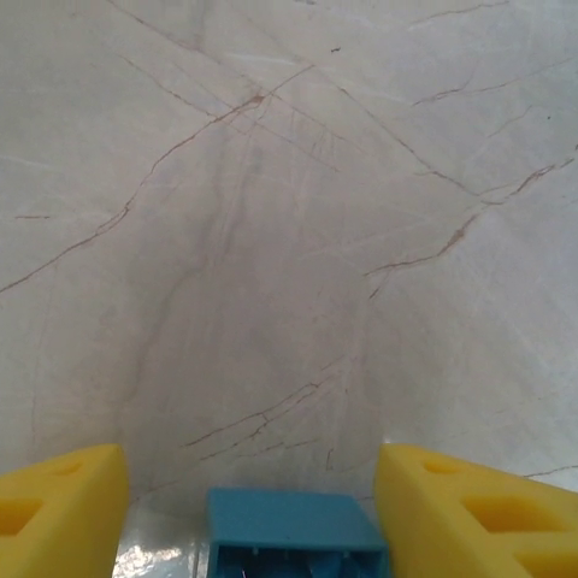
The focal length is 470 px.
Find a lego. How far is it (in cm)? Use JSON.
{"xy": [295, 532], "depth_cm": 8.4}
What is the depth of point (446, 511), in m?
0.064
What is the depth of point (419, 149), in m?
0.105
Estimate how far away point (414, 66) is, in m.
0.104
